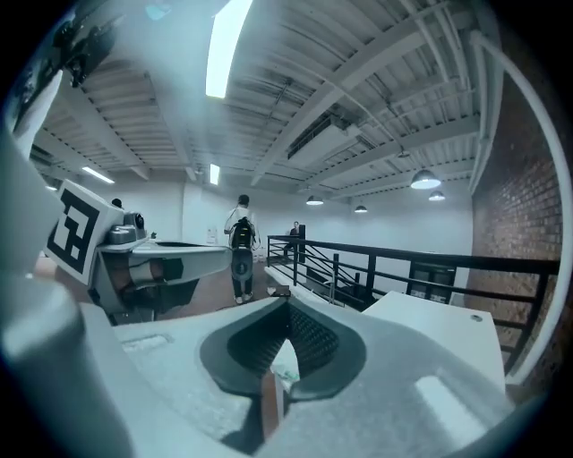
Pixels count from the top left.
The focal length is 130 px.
Query: which one closer to camera, pixel (295, 125) or pixel (272, 209)? Use a full sentence.
Result: Of pixel (272, 209) and pixel (295, 125), the one nearer the lens is pixel (295, 125).
Query: Determine whether pixel (378, 160) or pixel (379, 267) is closer to the camera. Use a full sentence.
Result: From the camera's viewpoint, the closer of pixel (378, 160) and pixel (379, 267) is pixel (378, 160).
Query: Tell me the distance from the camera to pixel (354, 144). Use a full sentence.
Result: The estimated depth of pixel (354, 144) from the camera is 6.7 feet.
